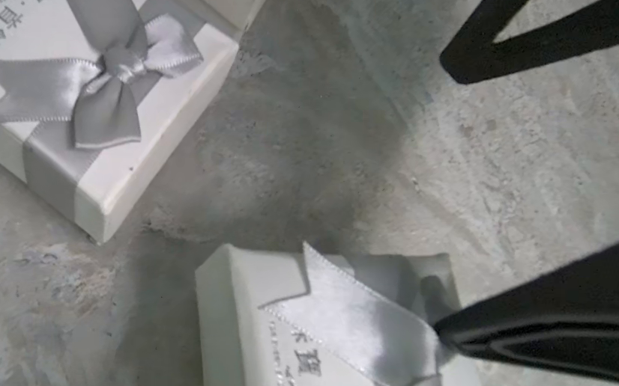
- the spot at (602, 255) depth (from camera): 119mm
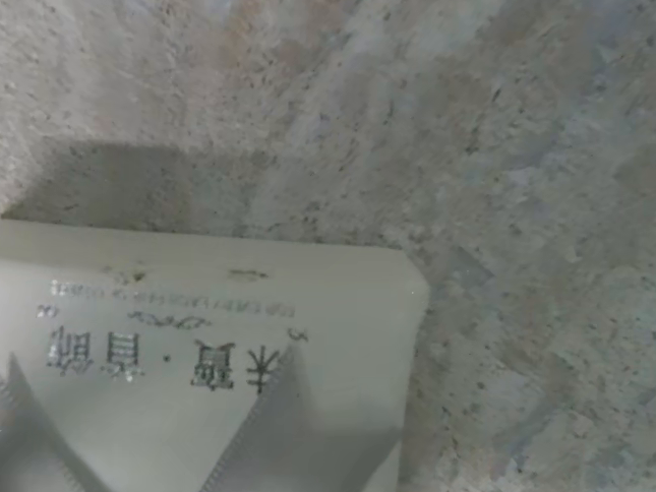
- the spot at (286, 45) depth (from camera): 125mm
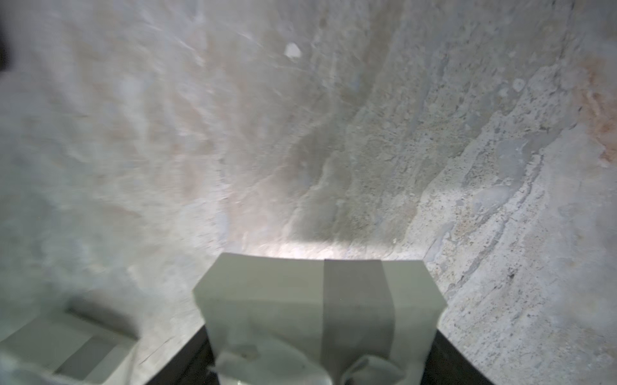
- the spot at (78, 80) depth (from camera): 138mm
